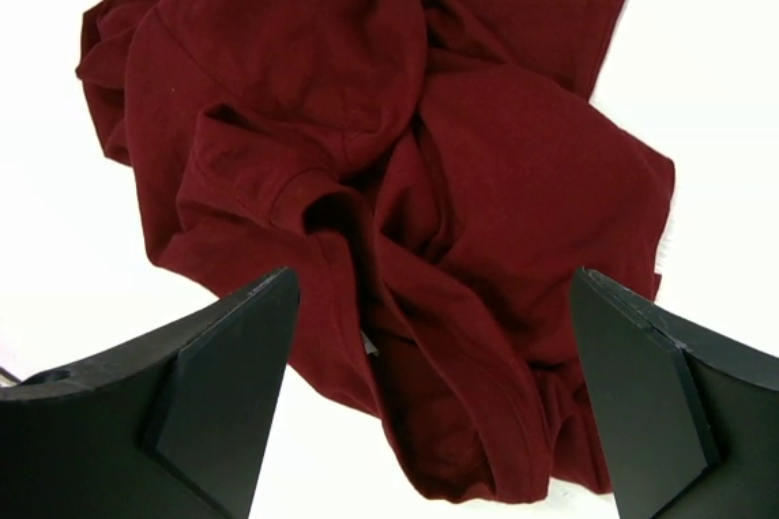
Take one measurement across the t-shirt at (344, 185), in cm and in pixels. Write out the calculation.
Real size ≈ 33.6 cm
Edge pixels: (95, 127), (656, 259)
Size in pixels = √((656 − 95)² + (259 − 127)²) = 576 px
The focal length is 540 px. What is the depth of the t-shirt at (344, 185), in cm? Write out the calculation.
Depth = focal length × real size / size in pixels = 540 × 33.6 / 576 = 31.5 cm
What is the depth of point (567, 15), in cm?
31.2
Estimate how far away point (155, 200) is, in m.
0.293
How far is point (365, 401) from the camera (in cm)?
30.3
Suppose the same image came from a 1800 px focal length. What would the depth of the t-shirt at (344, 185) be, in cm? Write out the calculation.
Depth = focal length × real size / size in pixels = 1800 × 33.6 / 576 = 105.0 cm
